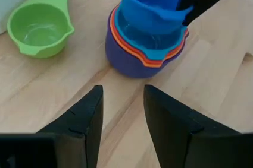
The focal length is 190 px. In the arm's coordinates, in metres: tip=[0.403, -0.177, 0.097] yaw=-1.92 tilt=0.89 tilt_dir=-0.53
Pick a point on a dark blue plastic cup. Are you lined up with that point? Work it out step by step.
Dark blue plastic cup: at (136, 65)
Where the gripper would land, going straight down: (95, 130)
Gap right in the picture ≈ 0.033 m
Gap up in the picture ≈ 0.056 m
Picture right, in the arm's axes = (cos(yaw), sin(yaw)) = (cos(-1.92), sin(-1.92)) = (-0.342, -0.940)
Picture up, in the arm's axes = (-sin(yaw), cos(yaw)) = (0.940, -0.342)
Move = gap right × picture right + gap up × picture up = 0.033 × (-0.342, -0.940) + 0.056 × (0.940, -0.342) = (0.041, -0.050) m
Target = tip + move = (0.403, -0.177) + (0.041, -0.050) = (0.444, -0.227) m
Length of the move = √(0.041² + (-0.050)²) = 0.065 m
Lined up (within 0.02 m)? 0.065 ≥ 0.02, so no
